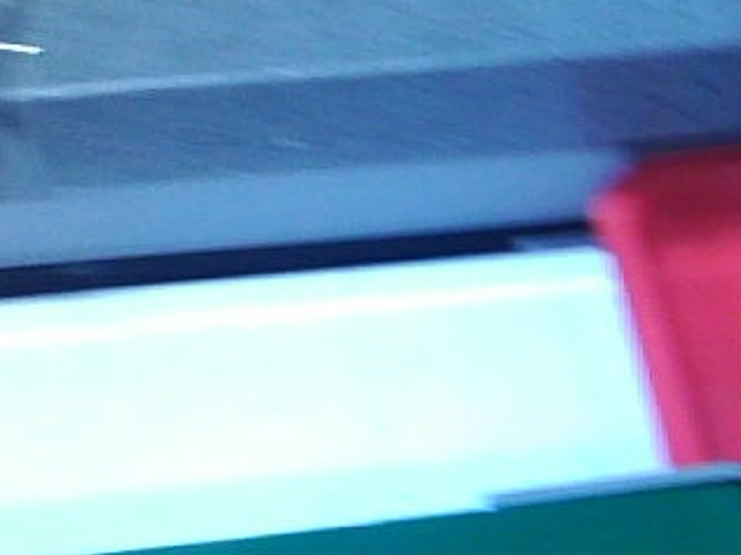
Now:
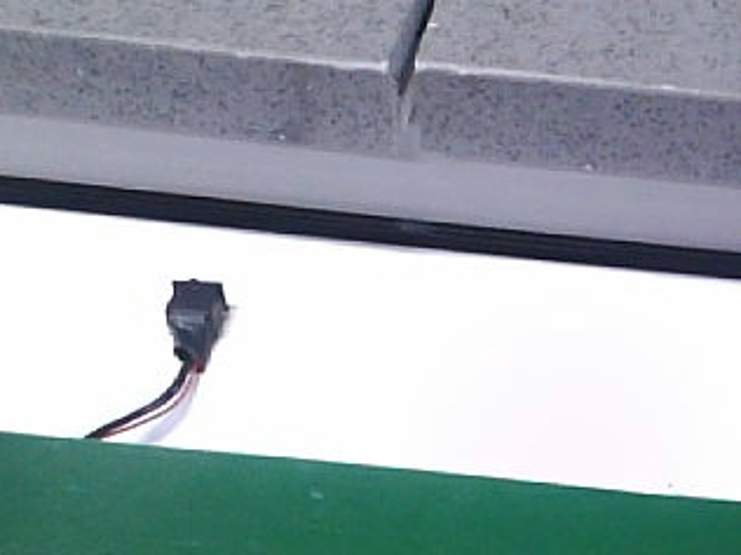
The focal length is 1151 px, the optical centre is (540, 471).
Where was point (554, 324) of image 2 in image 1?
[247, 346]
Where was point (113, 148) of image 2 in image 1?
out of view
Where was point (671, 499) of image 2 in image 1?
[366, 531]
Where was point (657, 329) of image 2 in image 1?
[360, 329]
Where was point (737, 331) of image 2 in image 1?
[444, 315]
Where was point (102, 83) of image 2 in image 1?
out of view
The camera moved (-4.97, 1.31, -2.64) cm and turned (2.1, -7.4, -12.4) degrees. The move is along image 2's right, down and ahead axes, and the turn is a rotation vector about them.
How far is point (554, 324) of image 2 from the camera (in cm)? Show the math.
Match in image 1: (247, 346)
Lens distortion: small
With the camera's turn undone = (247, 346) rotated by (-2.1, 7.4, 12.4) degrees = (429, 348)
Disparity in x = 429 - 554 = -125 px
Pixels from centre = 429 - 540 = -111 px
Depth = (focal length * move right - pixels from centre * move ahead) / disparity = (1151 * (-4.97) - (-111) * (-2.64)) / (-125) = (-5720.47 - 293.04) / (-125) = -6013.51 / (-125) = 48.1 cm
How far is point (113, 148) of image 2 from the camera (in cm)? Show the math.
Match in image 1: out of view, so can't triangulate
Depth ≈ 49.9 cm
